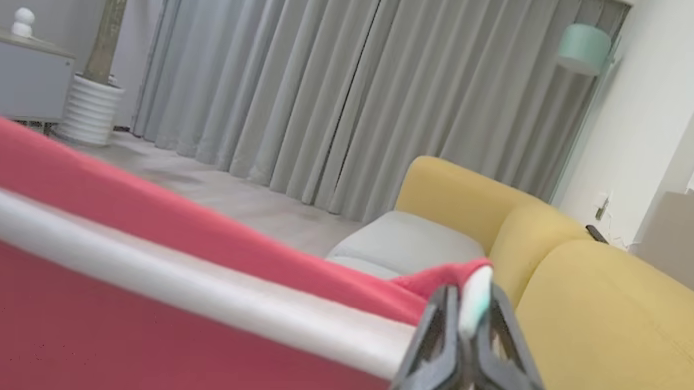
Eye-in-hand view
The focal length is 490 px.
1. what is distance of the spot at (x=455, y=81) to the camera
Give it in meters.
3.41 m.
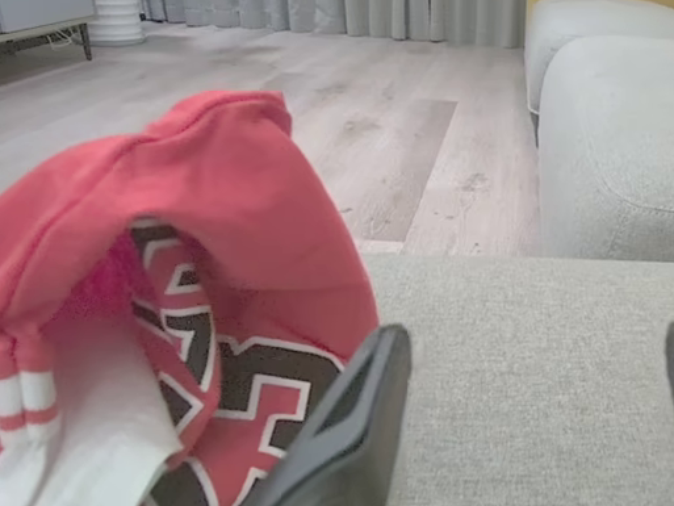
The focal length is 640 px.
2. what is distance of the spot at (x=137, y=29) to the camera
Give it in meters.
3.21 m.
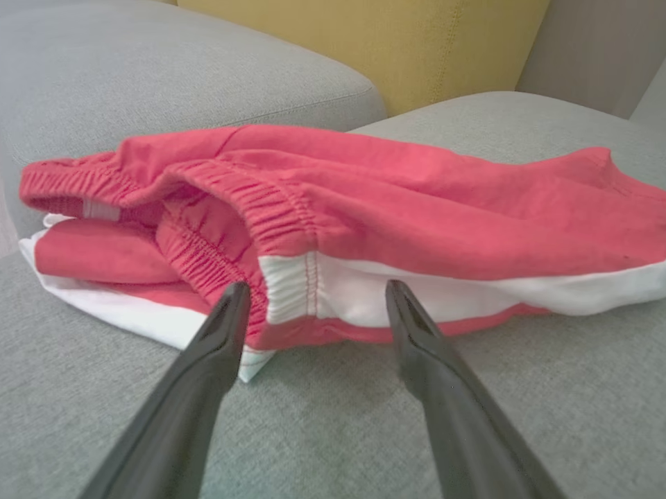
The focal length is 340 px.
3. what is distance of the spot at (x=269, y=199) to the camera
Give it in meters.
0.11 m.
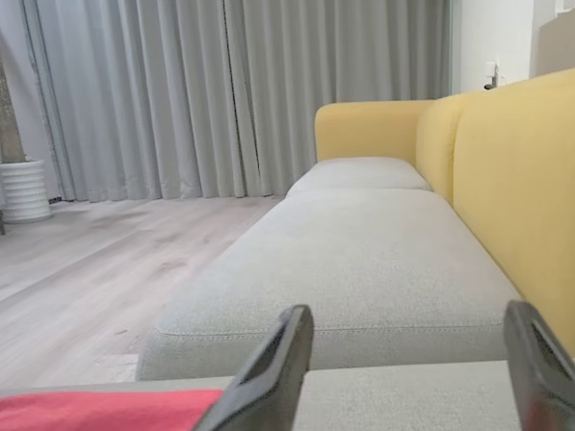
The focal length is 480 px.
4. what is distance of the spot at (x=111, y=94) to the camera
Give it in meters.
3.90 m.
